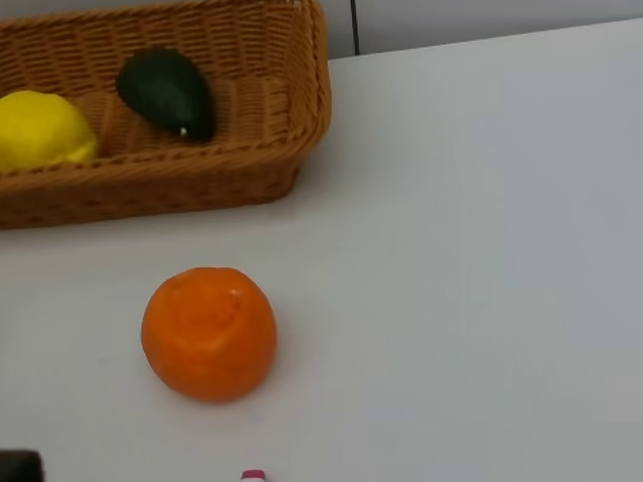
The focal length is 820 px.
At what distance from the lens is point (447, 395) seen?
1.435 ft

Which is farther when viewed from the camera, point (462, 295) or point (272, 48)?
point (272, 48)

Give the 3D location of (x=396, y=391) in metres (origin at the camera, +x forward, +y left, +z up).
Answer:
(0.444, -0.041, -0.082)

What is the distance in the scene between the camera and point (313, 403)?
1.458ft

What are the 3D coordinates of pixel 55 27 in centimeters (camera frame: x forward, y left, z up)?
(63.7, 20.2, 16.2)

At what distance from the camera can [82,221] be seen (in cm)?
56.8

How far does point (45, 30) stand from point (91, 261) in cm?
20.7

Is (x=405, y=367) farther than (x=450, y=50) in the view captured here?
No

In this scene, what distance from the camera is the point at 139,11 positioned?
62.9 cm

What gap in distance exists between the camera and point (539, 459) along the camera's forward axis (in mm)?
405

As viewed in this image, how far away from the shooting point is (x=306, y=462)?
0.420 m

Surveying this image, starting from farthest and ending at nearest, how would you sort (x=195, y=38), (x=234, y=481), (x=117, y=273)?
1. (x=195, y=38)
2. (x=117, y=273)
3. (x=234, y=481)

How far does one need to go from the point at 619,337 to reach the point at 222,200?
26.4 centimetres

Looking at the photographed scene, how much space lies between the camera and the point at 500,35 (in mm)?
693

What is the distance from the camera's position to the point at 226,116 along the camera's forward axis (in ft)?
2.081

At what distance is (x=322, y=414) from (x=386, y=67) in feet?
1.059

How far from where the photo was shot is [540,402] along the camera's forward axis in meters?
0.428

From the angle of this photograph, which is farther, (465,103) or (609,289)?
(465,103)

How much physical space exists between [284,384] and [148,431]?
3.06 inches

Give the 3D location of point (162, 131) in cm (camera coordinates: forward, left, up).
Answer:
(62.8, 12.0, 8.3)

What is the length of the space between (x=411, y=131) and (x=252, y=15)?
0.152m

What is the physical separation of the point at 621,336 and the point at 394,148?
0.213 m

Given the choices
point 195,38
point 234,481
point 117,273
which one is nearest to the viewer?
point 234,481
